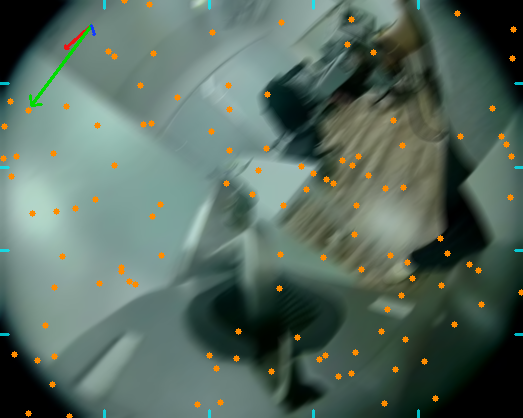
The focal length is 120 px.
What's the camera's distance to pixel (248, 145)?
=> 2.40 metres
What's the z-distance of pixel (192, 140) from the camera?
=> 2.02 metres
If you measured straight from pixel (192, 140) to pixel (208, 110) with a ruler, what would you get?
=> 0.67 metres
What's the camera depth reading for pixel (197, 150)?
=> 2.14 metres
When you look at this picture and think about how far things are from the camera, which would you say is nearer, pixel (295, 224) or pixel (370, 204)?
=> pixel (370, 204)
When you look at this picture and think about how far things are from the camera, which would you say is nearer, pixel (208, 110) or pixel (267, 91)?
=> pixel (267, 91)
